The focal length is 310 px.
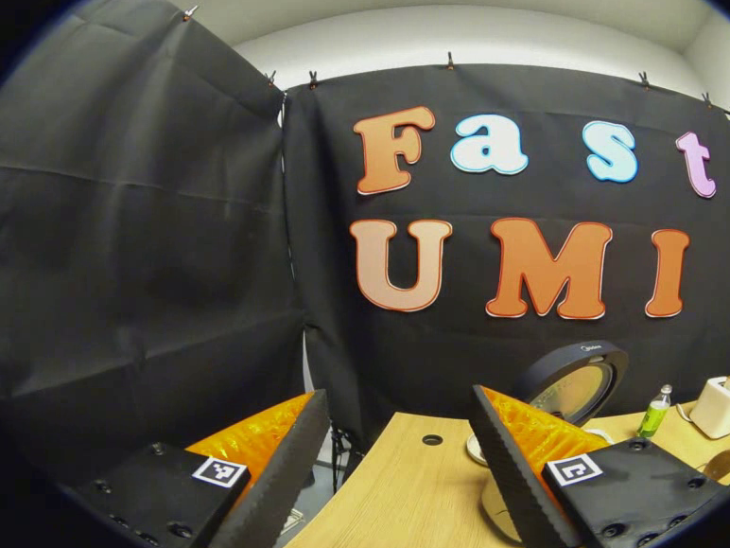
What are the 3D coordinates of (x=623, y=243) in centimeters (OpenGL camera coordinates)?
(77.2, 9.7, -65.9)

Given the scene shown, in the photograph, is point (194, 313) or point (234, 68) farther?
point (234, 68)

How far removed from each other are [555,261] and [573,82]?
29.45 inches

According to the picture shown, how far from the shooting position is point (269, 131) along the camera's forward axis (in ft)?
3.222

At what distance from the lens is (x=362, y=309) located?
1.075 m

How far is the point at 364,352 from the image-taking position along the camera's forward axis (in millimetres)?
1114

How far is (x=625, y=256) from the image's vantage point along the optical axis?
659mm

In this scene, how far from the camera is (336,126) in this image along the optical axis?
39.47 inches

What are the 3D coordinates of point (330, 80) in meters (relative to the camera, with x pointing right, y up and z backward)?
(-0.165, 0.891, -0.999)

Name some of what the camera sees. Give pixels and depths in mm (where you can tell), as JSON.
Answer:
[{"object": "cooker lid", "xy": [573, 382], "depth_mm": 368}, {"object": "spoon", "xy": [724, 459]}]

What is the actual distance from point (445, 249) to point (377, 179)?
1.141 feet

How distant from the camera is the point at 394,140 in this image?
3.031 feet

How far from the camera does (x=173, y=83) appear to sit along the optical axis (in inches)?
19.73

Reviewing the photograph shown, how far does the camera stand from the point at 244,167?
859 millimetres

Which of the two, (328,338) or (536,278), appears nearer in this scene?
(536,278)

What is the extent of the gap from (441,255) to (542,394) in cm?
60.4

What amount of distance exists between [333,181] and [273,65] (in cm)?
76.5

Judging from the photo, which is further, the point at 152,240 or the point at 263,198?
the point at 263,198
